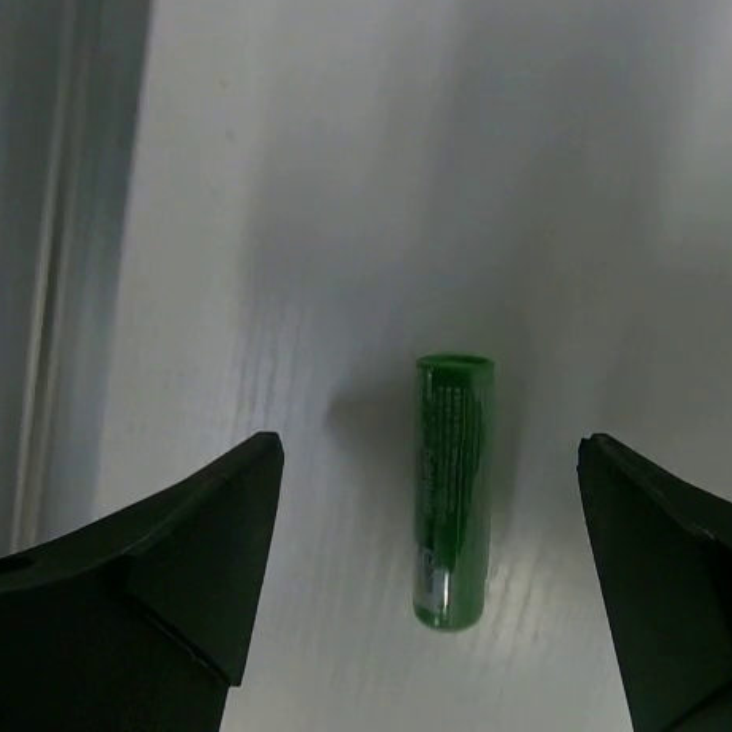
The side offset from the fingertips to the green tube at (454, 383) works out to 0.6 cm right.
